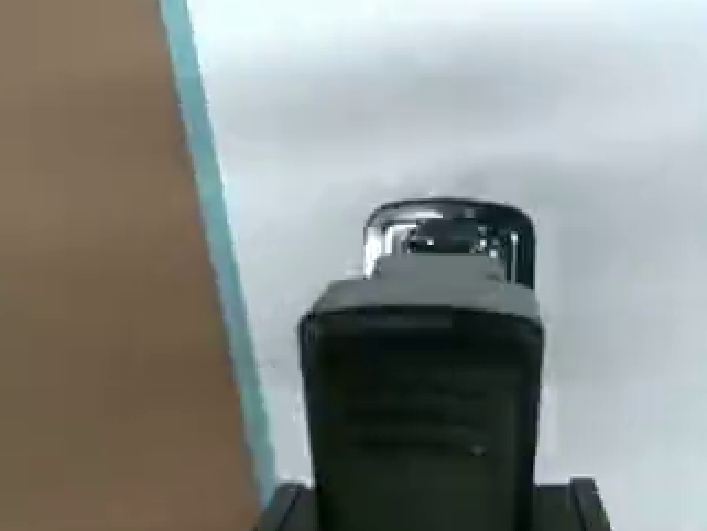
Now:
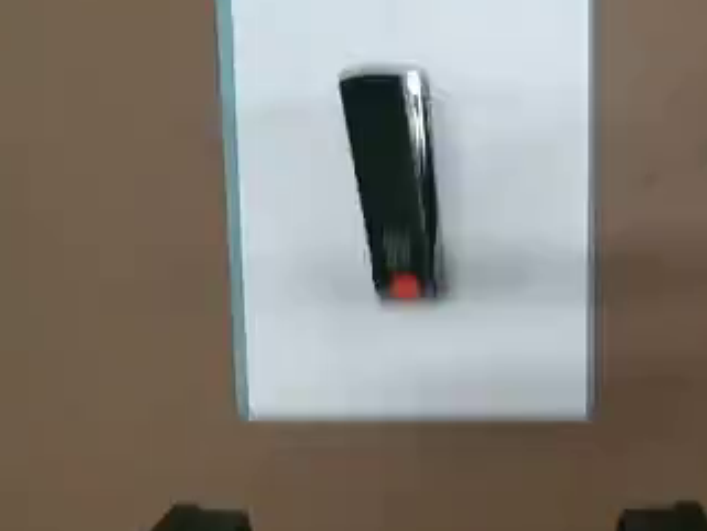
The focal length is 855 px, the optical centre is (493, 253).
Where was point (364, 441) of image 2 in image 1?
out of view
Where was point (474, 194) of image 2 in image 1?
[628, 232]
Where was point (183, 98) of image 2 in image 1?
[118, 127]
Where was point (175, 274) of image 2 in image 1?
[151, 414]
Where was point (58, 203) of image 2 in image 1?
out of view
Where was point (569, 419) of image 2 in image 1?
out of view
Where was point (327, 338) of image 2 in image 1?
hidden
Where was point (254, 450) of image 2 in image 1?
out of view
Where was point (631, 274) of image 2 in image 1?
out of view
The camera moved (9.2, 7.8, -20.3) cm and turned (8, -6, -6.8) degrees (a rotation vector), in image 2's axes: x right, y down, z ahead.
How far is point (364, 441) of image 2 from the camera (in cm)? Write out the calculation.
Match in image 1: out of view, so can't triangulate
Depth ≈ 53.2 cm
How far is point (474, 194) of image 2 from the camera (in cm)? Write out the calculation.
Match in image 1: (628, 232)
Lens distortion: small
Without the rotation = (628, 232) rotated by (-8, 6, 6.8) degrees = (717, 375)
Disparity in x = 717 − 474 = 243 px
Pixels from centre = 717 − 493 = 224 px
Depth = (focal length × move right − pixels from centre × move ahead) ÷ disparity = (855 × 9.2 − 224 × (-20.3)) ÷ 243 = (7866 − (-4547.2)) ÷ 243 = 12413.2 ÷ 243 = 51.1 cm
